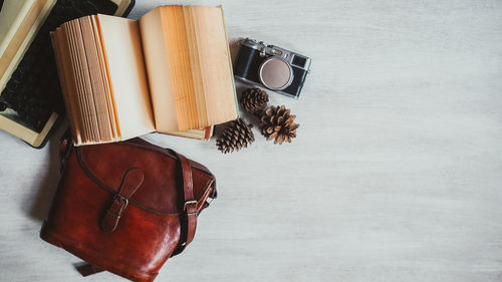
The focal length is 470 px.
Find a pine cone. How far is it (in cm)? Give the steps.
Position in the image: (278, 124)
Opposite edges: (265, 110), (291, 138)
Apparent span = √((291 − 265)² + (138 − 110)²) = 38 px
Actual span ≈ 6.7 cm
Distance = focal length × actual span ÷ apparent span = 470 × 6.7 ÷ 38 = 82.9 cm
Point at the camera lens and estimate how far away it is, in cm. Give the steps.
Position in the image: (275, 73)
Opposite edges: (261, 64), (290, 83)
Apparent span = √((290 − 261)² + (83 − 64)²) = 35 px
Actual span ≈ 5.9 cm
Distance = focal length × actual span ÷ apparent span = 470 × 5.9 ÷ 35 = 79.2 cm
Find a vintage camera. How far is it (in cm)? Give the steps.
Position in the image: (271, 67)
Opposite edges: (237, 56), (304, 78)
Apparent span = √((304 − 237)² + (78 − 56)²) = 71 px
Actual span ≈ 12.1 cm
Distance = focal length × actual span ÷ apparent span = 470 × 12.1 ÷ 71 = 80.1 cm
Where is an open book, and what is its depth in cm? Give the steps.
Position in the image: (145, 72)
Opposite edges: (60, 80), (231, 64)
Apparent span = √((231 − 60)² + (80 − 64)²) = 172 px
Actual span ≈ 25.6 cm
Distance = focal length × actual span ÷ apparent span = 470 × 25.6 ÷ 172 = 70.0 cm
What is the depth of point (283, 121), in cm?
81.3
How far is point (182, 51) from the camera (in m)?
0.686
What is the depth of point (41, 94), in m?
0.766
